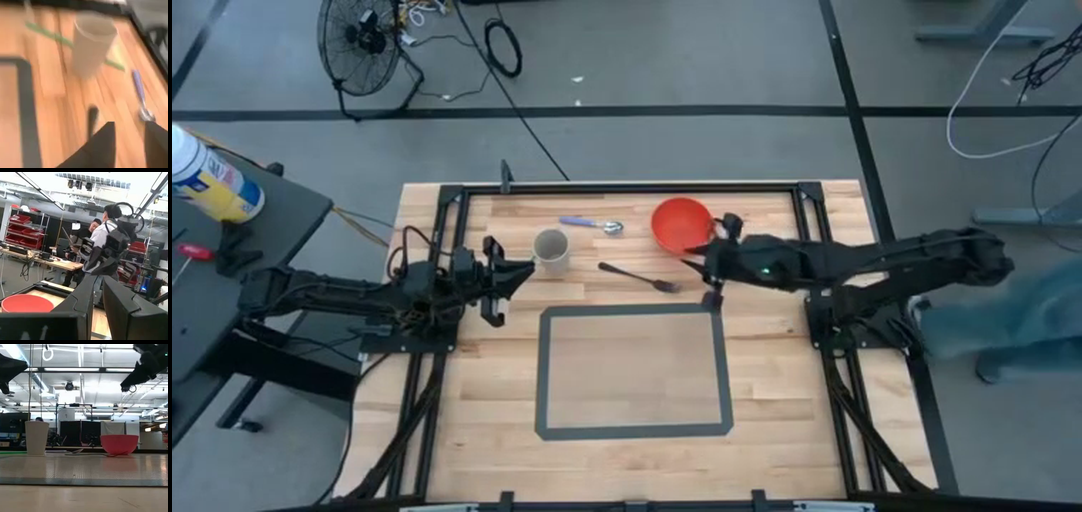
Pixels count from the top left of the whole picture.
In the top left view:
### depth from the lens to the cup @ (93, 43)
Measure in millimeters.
368

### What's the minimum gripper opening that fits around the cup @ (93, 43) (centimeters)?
6.9

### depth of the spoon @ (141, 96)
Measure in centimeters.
45.3

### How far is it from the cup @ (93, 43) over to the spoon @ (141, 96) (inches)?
6.2

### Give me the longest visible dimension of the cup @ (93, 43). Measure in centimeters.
12.3

